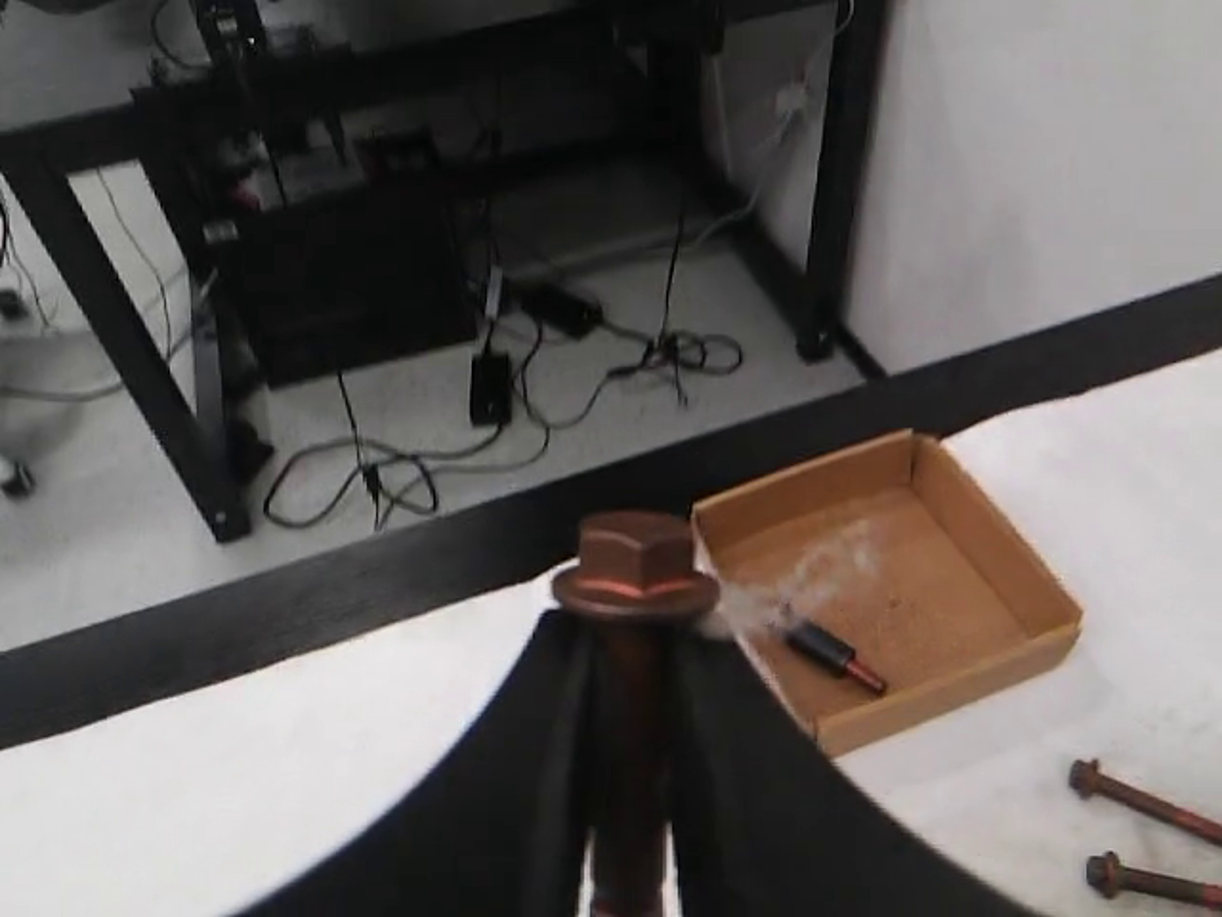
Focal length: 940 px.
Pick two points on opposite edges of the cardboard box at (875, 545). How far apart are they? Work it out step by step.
Real size ≈ 16.2 cm
Endpoints: (837, 452), (944, 714)
Size in the image = sqrt((944 - 837)^2 + (714 - 452)^2) = 283 px
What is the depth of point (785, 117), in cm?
167.3
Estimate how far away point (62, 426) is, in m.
1.775
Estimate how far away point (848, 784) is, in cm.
8.0
